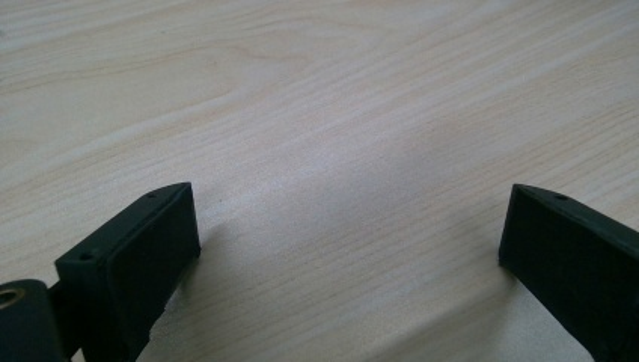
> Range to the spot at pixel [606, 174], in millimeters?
The camera is separated from the spot at pixel [606, 174] by 113 mm.
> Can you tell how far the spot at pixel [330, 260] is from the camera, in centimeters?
From where the picture was taken, the spot at pixel [330, 260] is about 10.1 cm away.
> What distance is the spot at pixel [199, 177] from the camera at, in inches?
The range from the camera to the spot at pixel [199, 177] is 4.5 in.
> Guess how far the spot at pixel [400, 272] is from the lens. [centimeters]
Relative to the camera, the spot at pixel [400, 272] sits at a depth of 9.9 cm.
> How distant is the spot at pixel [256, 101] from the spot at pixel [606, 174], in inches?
The Euclidean distance from the spot at pixel [606, 174] to the spot at pixel [256, 101] measures 5.0 in.
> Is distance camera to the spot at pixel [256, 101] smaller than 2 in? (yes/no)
No
